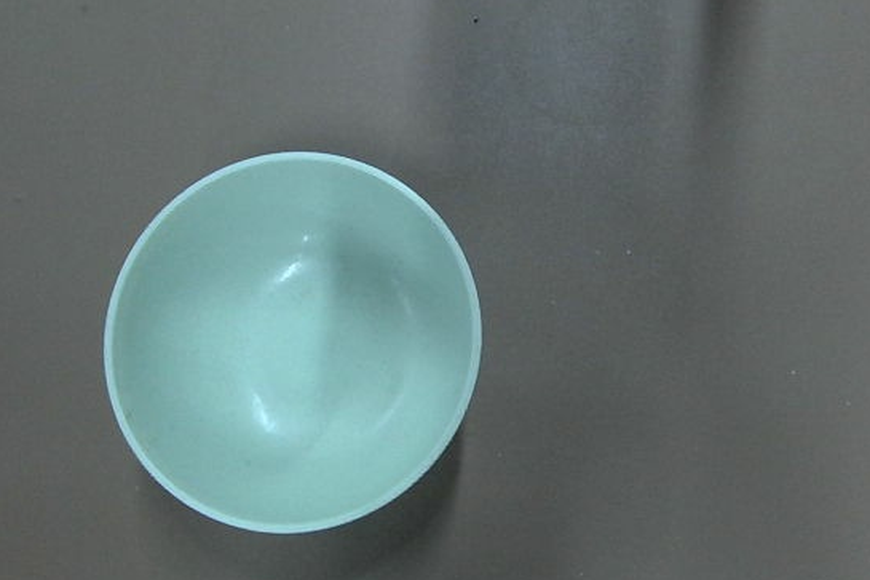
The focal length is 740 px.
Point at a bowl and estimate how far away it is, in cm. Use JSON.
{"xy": [292, 326], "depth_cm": 31.1}
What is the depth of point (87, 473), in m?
0.31
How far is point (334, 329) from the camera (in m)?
0.31
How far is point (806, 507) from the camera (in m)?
0.29
